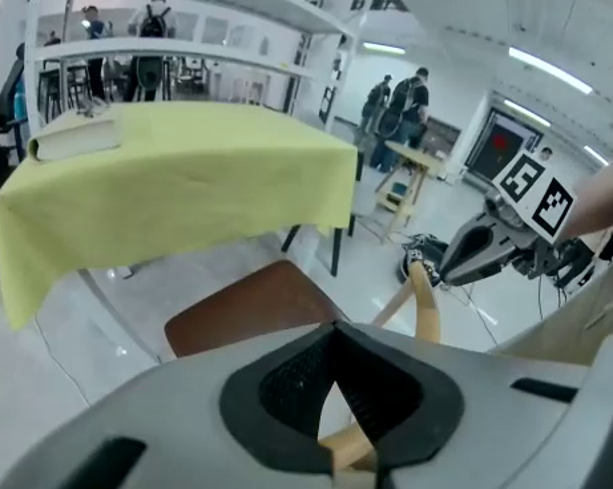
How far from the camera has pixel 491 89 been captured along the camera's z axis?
2631mm

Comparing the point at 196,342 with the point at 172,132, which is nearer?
the point at 172,132

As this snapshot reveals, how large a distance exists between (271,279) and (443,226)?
233.1 cm

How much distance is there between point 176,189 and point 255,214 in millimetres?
199

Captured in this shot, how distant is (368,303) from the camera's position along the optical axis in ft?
3.677

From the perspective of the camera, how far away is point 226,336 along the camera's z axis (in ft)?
1.452

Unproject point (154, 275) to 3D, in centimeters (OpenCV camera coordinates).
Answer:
(-78.6, 17.5, 93.5)

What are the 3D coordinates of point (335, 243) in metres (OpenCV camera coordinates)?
(0.155, -0.002, 1.062)

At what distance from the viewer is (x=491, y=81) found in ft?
7.815

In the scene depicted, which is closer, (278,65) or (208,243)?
(208,243)

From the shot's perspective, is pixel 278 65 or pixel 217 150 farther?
pixel 278 65

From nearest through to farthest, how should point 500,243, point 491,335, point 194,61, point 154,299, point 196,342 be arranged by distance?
point 500,243
point 196,342
point 154,299
point 491,335
point 194,61

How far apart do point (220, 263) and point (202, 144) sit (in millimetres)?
877

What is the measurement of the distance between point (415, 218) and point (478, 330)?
136.8 cm

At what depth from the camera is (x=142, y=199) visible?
28.5cm

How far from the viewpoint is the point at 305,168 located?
0.499m

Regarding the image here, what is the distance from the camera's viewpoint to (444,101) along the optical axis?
3234 mm

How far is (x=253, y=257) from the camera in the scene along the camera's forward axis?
118.4cm

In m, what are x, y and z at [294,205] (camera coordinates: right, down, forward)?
(-0.034, -0.110, 0.558)

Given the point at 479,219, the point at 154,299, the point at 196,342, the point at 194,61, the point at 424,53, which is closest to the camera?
the point at 479,219

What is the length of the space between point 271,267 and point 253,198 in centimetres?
23.9

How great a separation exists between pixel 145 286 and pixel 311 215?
91.1 cm

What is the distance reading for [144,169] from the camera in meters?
0.258
